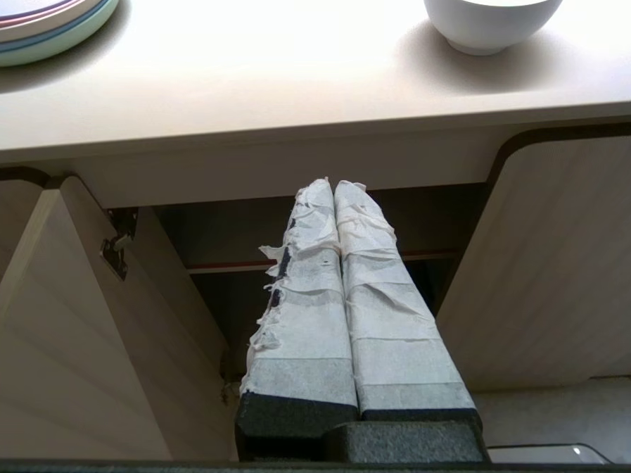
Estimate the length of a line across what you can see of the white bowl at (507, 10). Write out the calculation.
Physical size ≈ 9.4 cm
Edges: (427, 10), (555, 10)
Size in pixels = 555 − 427 = 128 px
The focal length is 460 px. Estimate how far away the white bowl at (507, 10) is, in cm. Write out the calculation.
Depth = focal length × physical size / size in pixels = 460 × 9.4 / 128 = 33.8 cm
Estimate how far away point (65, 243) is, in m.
0.403
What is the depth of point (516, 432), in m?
1.042
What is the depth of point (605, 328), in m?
0.766
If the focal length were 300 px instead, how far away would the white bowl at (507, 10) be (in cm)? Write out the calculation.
Depth = focal length × physical size / size in pixels = 300 × 9.4 / 128 = 22.0 cm
